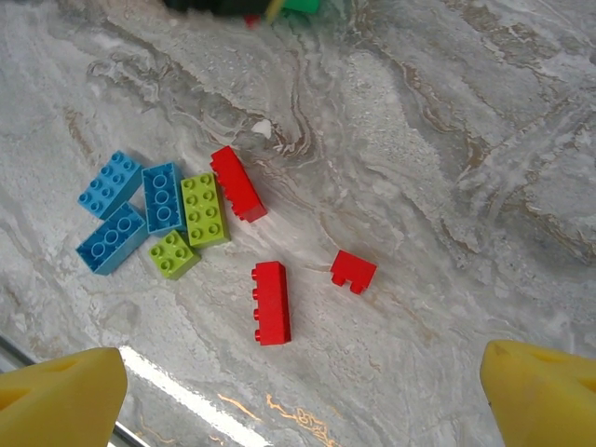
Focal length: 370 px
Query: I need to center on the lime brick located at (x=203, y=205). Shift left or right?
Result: left
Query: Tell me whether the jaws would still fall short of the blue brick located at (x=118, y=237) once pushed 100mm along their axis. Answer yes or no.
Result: yes
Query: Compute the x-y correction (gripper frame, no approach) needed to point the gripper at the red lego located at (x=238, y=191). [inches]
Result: To center the red lego located at (x=238, y=191) on the tool axis, the gripper moves 2.0in to the left and 1.4in down.
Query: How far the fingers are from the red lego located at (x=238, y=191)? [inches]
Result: 9.1in, roughly.
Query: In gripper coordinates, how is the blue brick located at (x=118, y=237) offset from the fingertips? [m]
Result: It's 0.162m to the left, 0.077m down and 0.220m forward.
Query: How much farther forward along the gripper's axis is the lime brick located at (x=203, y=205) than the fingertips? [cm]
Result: Close to 23.2cm.
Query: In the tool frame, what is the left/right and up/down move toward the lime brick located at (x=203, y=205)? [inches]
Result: In the end effector's frame, pointing the fingers straight at the lime brick located at (x=203, y=205) calls for a shift of 3.4in to the left and 2.0in down.
